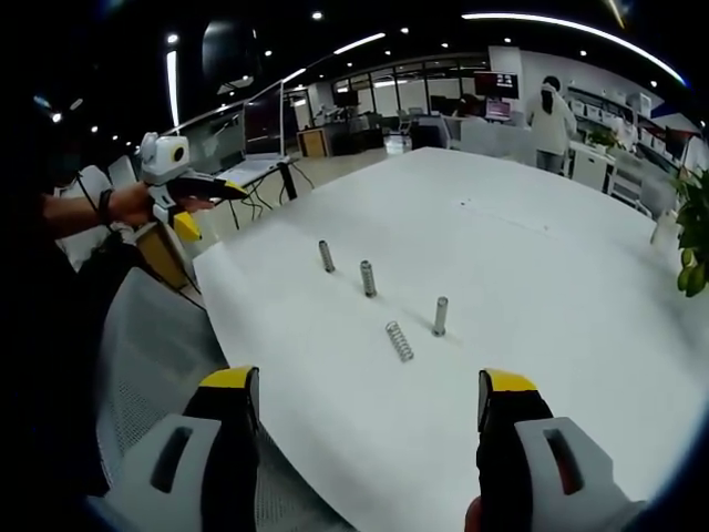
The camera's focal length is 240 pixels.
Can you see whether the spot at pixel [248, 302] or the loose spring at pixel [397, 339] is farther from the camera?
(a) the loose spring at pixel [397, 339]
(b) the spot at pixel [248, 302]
(b) the spot at pixel [248, 302]

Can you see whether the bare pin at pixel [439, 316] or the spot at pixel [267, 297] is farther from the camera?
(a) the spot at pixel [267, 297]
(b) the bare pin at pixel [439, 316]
(a) the spot at pixel [267, 297]

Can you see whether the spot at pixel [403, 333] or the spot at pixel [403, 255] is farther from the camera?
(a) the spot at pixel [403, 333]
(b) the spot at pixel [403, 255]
(b) the spot at pixel [403, 255]

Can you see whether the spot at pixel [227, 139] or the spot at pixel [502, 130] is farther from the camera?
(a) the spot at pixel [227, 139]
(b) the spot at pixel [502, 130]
(a) the spot at pixel [227, 139]

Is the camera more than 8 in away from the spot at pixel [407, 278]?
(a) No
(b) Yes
(b) Yes

